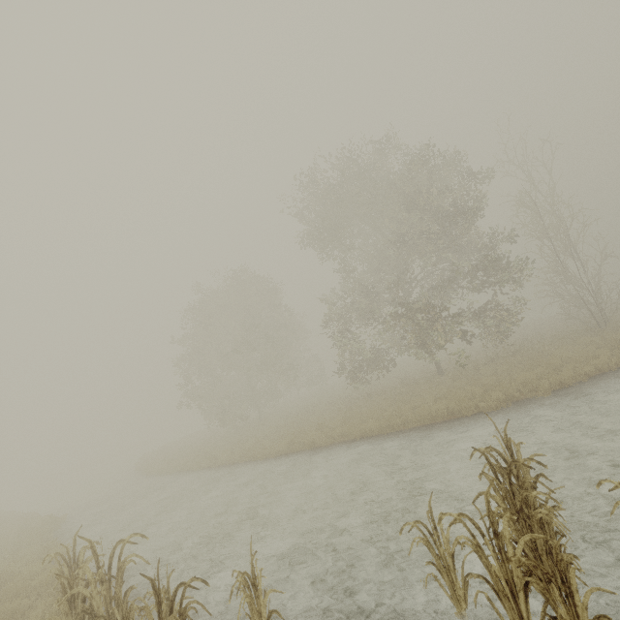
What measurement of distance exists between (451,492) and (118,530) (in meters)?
13.0

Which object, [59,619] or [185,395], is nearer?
[59,619]

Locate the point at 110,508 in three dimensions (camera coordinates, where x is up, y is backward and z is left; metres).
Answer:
(-10.76, -16.84, 10.82)

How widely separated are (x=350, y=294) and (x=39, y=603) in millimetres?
18674

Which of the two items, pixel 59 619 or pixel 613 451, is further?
pixel 613 451

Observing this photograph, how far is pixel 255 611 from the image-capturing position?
12.9 feet

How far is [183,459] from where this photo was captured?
2127cm

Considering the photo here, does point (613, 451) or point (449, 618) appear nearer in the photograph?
point (449, 618)

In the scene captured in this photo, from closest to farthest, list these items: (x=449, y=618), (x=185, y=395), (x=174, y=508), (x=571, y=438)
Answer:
(x=449, y=618)
(x=571, y=438)
(x=174, y=508)
(x=185, y=395)

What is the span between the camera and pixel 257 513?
9672 mm

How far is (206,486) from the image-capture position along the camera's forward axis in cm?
1473

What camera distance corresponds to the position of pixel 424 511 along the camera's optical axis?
6.80 m

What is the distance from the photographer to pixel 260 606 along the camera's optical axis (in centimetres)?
404

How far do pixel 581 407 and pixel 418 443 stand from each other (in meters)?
4.98

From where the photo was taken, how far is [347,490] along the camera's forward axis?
9156 millimetres

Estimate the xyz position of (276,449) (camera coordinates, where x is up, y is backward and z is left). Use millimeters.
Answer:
(-7168, -15984, 1723)

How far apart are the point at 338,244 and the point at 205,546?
58.4 ft

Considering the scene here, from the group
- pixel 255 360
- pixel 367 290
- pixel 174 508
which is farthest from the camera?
pixel 255 360

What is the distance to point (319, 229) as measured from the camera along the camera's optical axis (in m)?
20.7

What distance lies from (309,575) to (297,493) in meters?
4.51

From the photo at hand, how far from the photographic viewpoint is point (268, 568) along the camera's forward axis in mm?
6527
